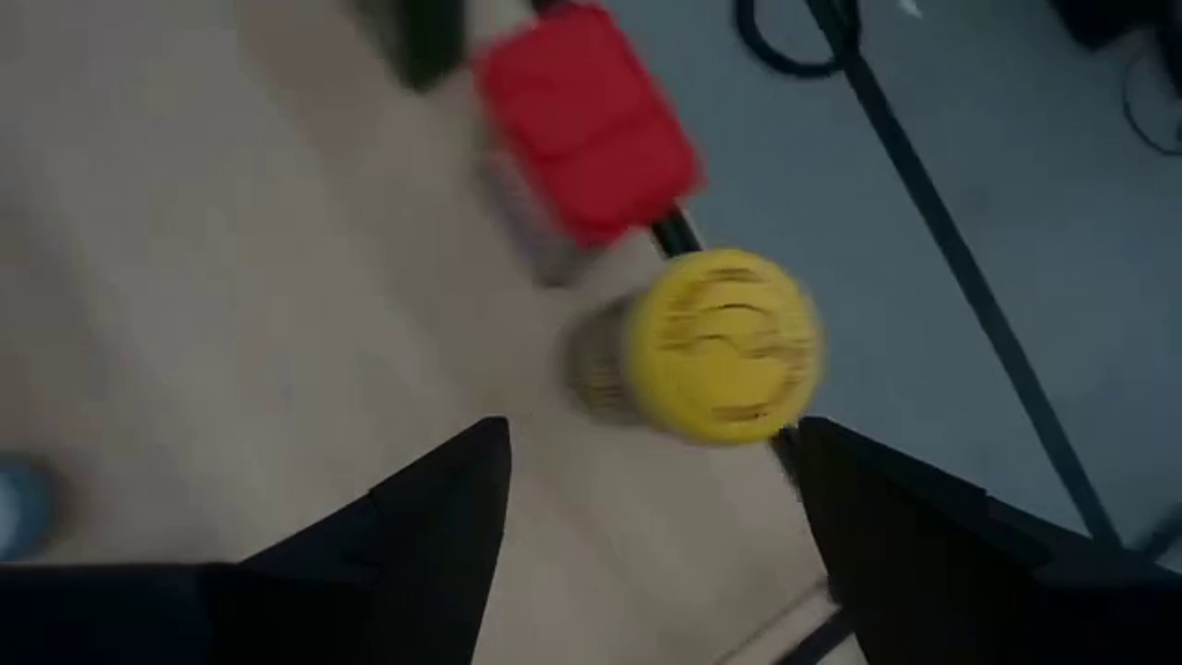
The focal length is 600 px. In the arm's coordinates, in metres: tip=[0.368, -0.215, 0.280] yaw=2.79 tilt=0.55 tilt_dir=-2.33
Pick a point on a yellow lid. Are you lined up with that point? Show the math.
Yellow lid: at (724, 331)
Spot straight below the gripper: (542, 425)
Error right in the picture: about 0.026 m
Error up in the picture: about 0.023 m
Picture right, in the arm's axes = (cos(yaw), sin(yaw)) = (cos(2.79), sin(2.79)) = (-0.939, 0.344)
Picture up, in the arm's axes = (-sin(yaw), cos(yaw)) = (-0.344, -0.939)
Move = error right * picture right + error up * picture up = 0.026 * (-0.939, 0.344) + 0.023 * (-0.344, -0.939) = (-0.032, -0.013) m
New position = tip + move = (0.368, -0.215) + (-0.032, -0.013) = (0.336, -0.228) m
Distance to move = sqrt((-0.032)^2 + (-0.013)^2) = 0.035 m
Lined up (within 0.02 m)? 0.035 >= 0.02, so no
